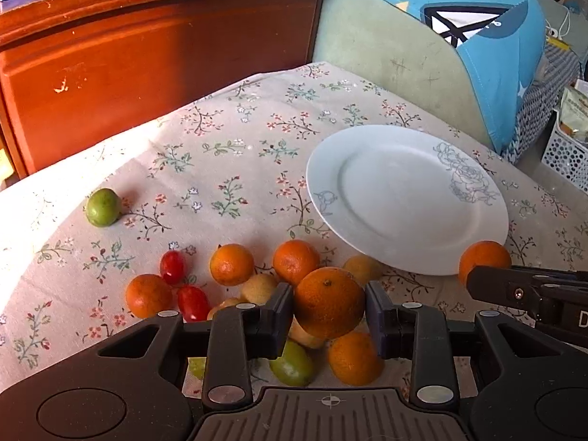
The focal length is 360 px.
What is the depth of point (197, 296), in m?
0.214
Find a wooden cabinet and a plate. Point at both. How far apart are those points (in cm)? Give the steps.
Wooden cabinet: pixel (155, 56), depth ≈ 33.3 cm
Plate: pixel (407, 200), depth ≈ 33.8 cm
Difference in the image plane ≈ 31.0 cm
Depth difference = 33.8 − 33.3 = 0.5 cm
Distance = √(difference in the image plane² + depth difference²) = √(31.0² + 0.5²) = 31.0 cm
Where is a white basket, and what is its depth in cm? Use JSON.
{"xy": [584, 166], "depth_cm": 103.8}
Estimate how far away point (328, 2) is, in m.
0.491
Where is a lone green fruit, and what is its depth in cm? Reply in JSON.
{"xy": [103, 207], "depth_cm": 24.0}
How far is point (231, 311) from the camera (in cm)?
9.9
